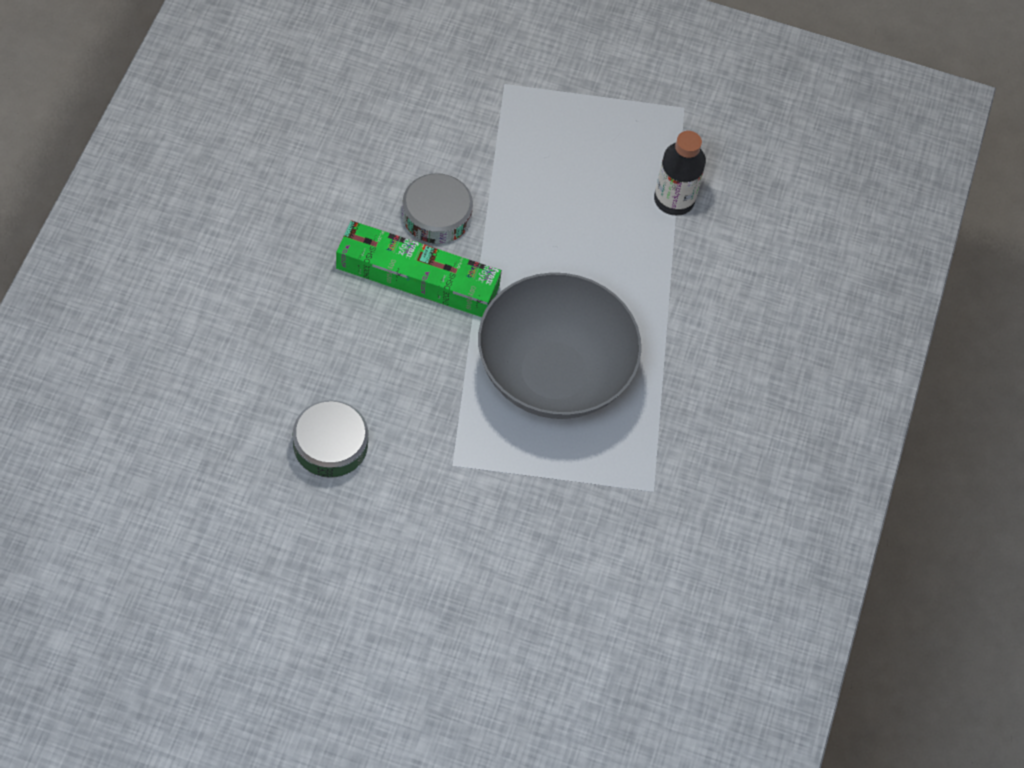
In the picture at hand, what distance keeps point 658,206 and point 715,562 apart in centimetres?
47.9

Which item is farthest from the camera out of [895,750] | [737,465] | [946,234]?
[895,750]

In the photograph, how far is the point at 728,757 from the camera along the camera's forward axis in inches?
84.63

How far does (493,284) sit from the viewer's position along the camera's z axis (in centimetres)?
237.2

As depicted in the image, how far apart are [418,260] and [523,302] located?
13.5 centimetres

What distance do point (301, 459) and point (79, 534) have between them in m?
0.257

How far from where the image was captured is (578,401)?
2339 mm

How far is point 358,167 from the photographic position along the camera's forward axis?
248.6 cm

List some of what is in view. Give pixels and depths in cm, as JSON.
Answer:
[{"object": "box", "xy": [417, 268], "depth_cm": 237.5}, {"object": "bowl", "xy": [559, 345], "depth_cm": 237.8}]

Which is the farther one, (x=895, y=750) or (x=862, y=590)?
(x=895, y=750)

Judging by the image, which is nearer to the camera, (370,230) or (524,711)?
(524,711)

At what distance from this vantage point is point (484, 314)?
2.314 metres

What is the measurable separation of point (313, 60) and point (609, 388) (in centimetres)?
60.0

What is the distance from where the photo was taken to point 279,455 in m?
2.284

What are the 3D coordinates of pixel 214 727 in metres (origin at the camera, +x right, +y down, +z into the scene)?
(-0.313, 0.362, 2.123)

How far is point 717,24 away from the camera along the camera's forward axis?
8.661ft

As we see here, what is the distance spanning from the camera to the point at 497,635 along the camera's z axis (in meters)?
2.198

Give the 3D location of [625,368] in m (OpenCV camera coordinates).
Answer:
(0.131, -0.018, 2.328)
